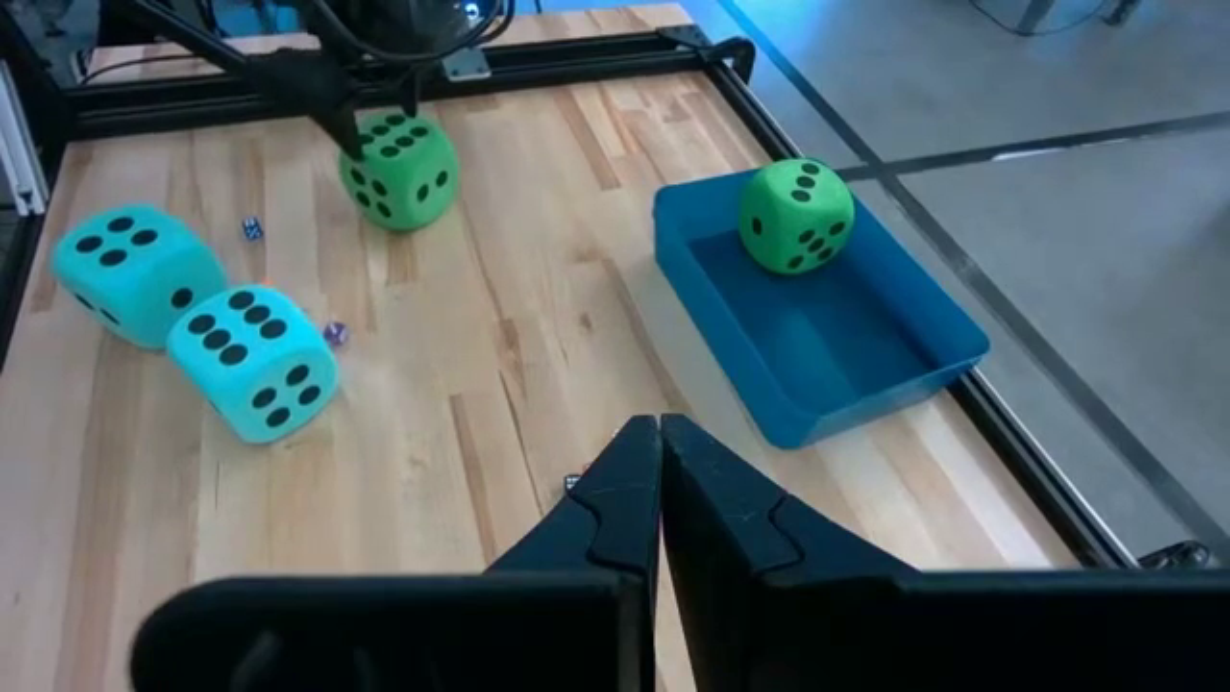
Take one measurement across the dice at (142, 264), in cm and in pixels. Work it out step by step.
Physical size ≈ 9.3 cm
Opposite edges: (92, 315), (183, 224)
Apparent size = √((183 − 92)² + (315 − 224)²) = 129 px
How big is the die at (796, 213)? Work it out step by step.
Physical size ≈ 10.2 cm
Opposite edges: (753, 257), (834, 176)
Apparent size = √((834 − 753)² + (257 − 176)²) = 115 px
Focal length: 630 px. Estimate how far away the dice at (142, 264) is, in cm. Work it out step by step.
Depth = focal length × physical size / apparent size = 630 × 9.3 / 129 = 45.4 cm
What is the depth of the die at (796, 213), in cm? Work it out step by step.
Depth = focal length × physical size / apparent size = 630 × 10.2 / 115 = 55.9 cm
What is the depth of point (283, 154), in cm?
65.6
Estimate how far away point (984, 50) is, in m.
2.74
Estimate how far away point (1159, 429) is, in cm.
158.3
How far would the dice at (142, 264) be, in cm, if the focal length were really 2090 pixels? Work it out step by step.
Depth = focal length × physical size / apparent size = 2090 × 9.3 / 129 = 150.7 cm
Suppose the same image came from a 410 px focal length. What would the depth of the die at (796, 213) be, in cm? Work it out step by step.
Depth = focal length × physical size / apparent size = 410 × 10.2 / 115 = 36.4 cm
